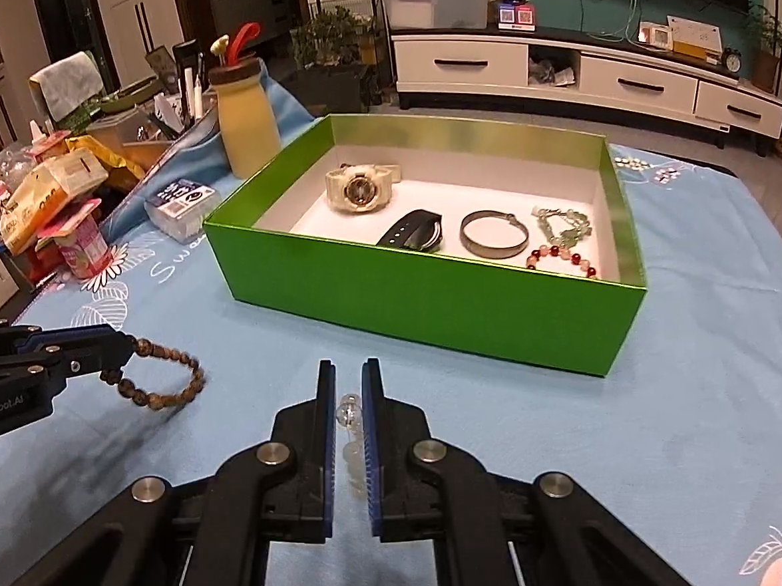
### How wide should I open the fingers to get around the white chunky watch? Round it.
6 centimetres

### Kindly provide the distance between the green box @ (451, 301) and the brown lid @ (248, 67). Round it.
35 centimetres

### Camera-to-green box range? Round it.
22 centimetres

